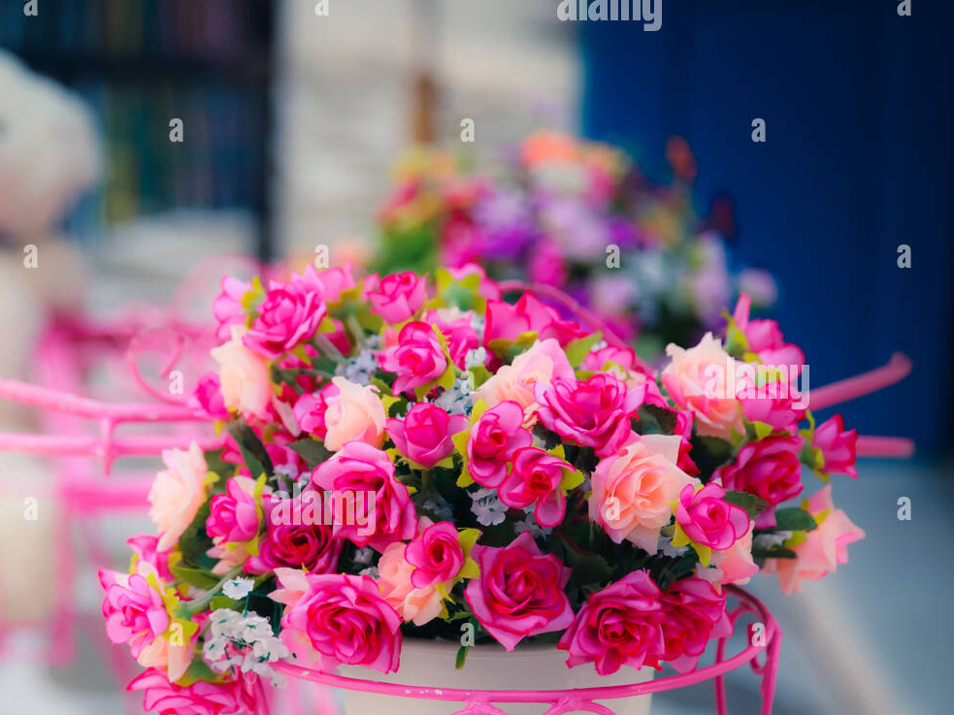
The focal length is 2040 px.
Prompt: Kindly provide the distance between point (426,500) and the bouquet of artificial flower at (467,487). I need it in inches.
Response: They're about 0.6in apart.

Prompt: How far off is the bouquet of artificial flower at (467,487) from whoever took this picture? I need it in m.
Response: 0.699m, roughly.

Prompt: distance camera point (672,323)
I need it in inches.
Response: The camera is 55.6in from point (672,323).

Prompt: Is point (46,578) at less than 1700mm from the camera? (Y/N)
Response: Y

